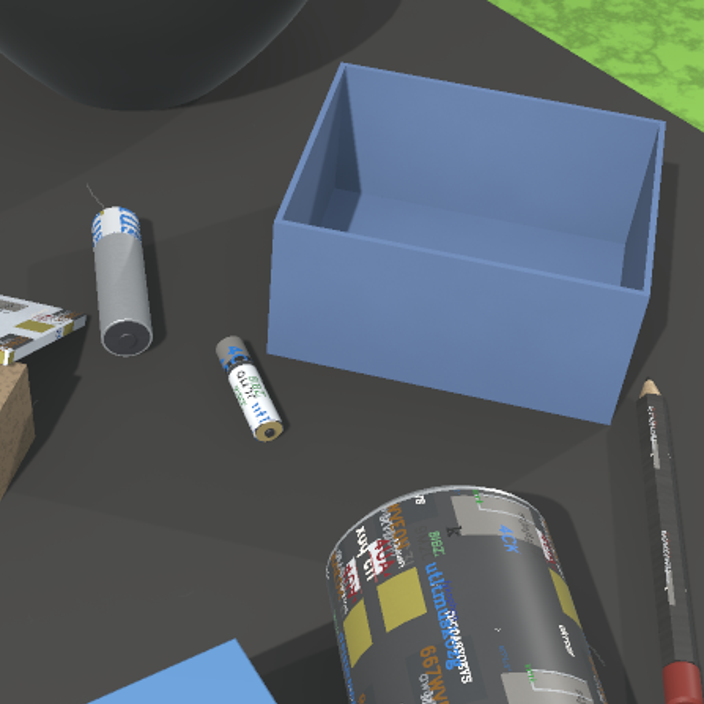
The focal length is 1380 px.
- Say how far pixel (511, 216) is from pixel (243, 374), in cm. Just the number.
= 14.8
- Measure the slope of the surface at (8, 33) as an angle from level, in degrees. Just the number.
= 63
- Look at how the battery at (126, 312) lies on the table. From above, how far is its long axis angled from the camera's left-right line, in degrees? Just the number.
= 79
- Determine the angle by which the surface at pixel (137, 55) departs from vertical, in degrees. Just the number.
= 27
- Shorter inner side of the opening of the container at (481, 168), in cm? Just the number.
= 10.0
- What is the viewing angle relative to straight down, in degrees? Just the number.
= 47
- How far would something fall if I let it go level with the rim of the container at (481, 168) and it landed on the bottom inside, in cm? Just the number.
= 5.9
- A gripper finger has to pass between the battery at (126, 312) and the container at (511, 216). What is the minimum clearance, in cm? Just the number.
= 4.1
